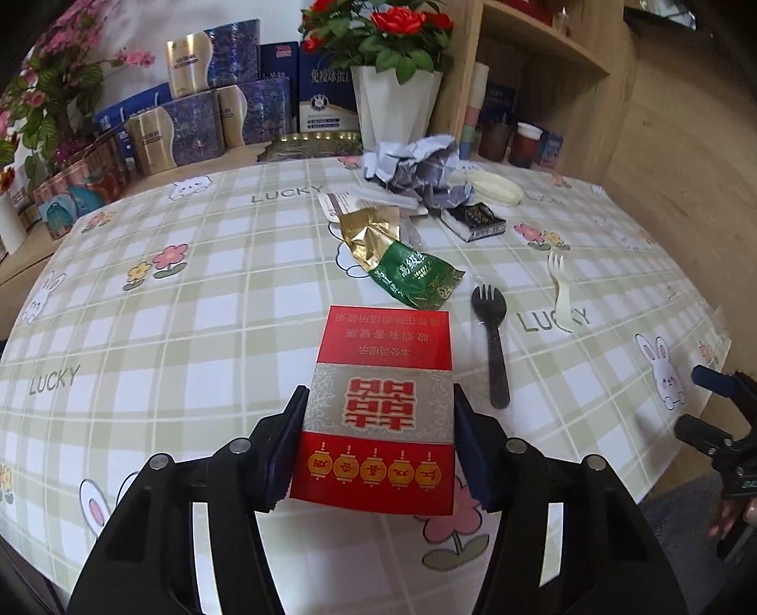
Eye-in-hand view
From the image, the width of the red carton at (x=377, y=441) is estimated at fifty-two millimetres.
